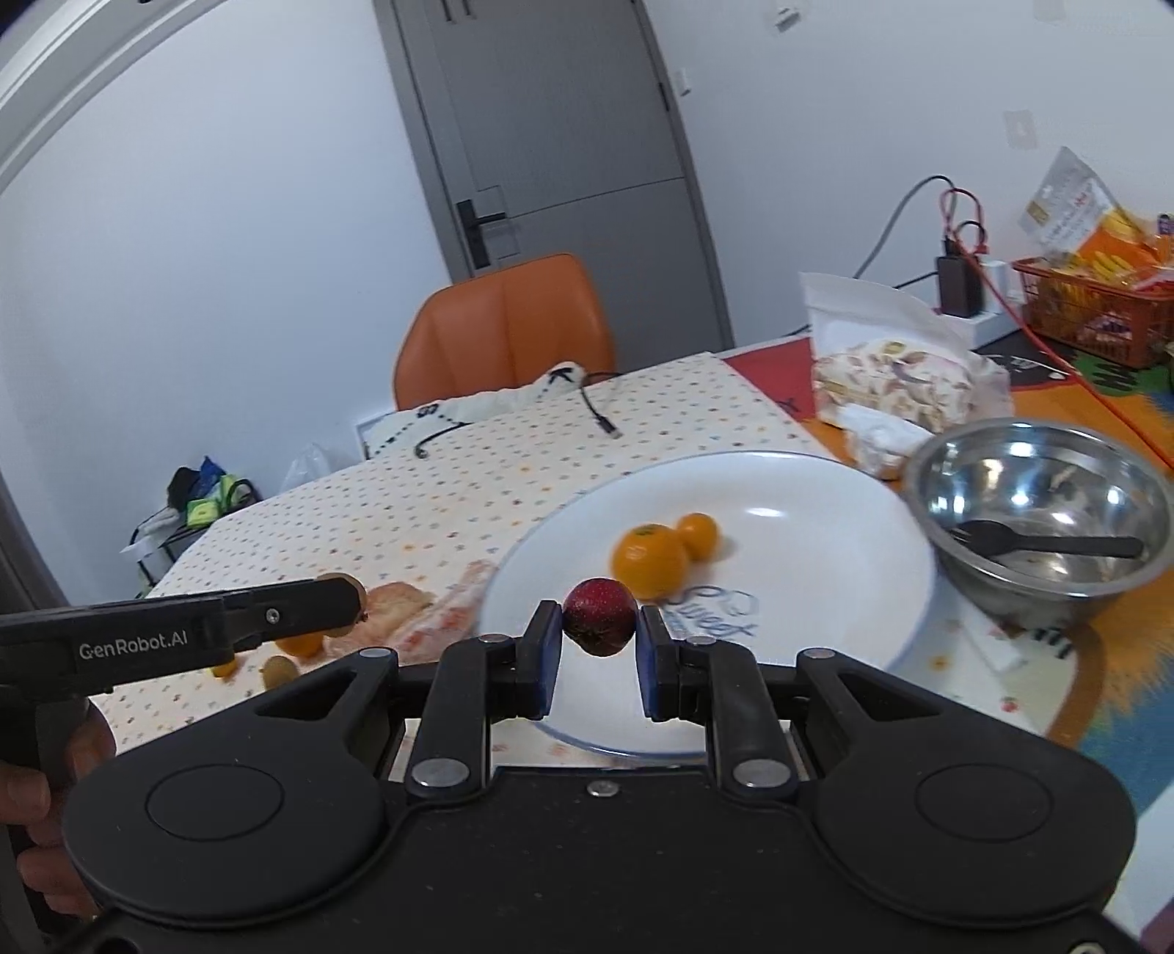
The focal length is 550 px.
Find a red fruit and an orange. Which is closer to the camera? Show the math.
Red fruit: at (601, 607), depth ~ 12.8 cm
Orange: at (650, 561), depth ~ 26.1 cm
Comparison: 12.8 < 26.1
Closer: red fruit
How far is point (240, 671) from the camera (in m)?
0.309
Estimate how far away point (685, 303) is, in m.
1.835
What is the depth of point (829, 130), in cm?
86.7
